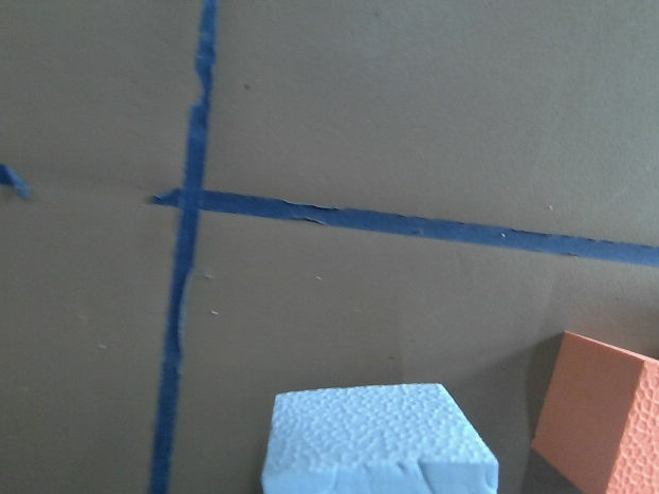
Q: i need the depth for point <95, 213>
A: 23.7 cm
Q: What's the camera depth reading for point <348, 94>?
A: 23.9 cm
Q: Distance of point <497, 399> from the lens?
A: 24.3 cm
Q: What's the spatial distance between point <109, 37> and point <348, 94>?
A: 11.9 cm
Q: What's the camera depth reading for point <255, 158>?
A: 23.9 cm
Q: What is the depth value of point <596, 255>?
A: 24.3 cm
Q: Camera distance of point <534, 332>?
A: 24.3 cm
